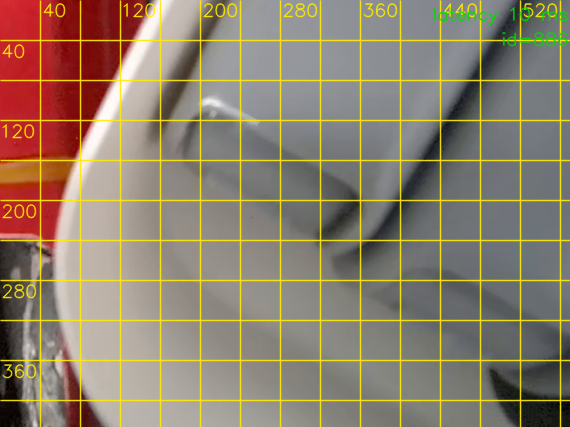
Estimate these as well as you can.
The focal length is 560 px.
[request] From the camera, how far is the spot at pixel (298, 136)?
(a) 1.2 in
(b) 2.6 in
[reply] b
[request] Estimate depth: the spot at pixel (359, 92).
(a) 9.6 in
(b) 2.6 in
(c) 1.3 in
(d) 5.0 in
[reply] b
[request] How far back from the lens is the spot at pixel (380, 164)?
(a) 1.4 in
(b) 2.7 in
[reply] b
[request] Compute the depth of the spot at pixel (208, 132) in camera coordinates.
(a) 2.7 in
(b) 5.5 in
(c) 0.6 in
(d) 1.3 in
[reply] a
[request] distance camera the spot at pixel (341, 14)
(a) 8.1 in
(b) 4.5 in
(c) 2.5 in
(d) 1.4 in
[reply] c
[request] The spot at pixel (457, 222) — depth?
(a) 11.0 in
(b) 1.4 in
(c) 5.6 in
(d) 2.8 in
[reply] d
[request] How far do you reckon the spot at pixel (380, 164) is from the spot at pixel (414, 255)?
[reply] 0.4 in
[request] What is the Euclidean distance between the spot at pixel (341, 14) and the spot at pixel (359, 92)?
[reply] 0.3 in
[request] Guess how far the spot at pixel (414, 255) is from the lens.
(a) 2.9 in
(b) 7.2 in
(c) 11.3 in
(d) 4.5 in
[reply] a
